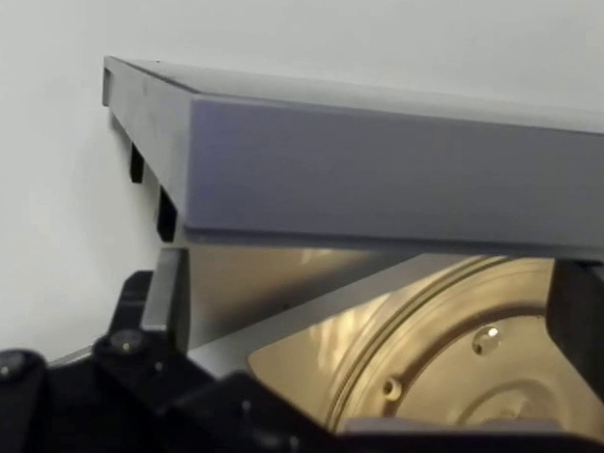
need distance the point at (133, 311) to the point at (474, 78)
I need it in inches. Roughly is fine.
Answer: Around 13 in.
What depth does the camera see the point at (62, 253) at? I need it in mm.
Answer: Approximately 359 mm.
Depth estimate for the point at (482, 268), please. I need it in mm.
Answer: The depth is 399 mm.
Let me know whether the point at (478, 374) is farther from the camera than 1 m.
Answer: no
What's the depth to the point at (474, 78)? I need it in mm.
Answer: The depth is 419 mm.
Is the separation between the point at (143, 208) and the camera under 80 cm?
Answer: yes
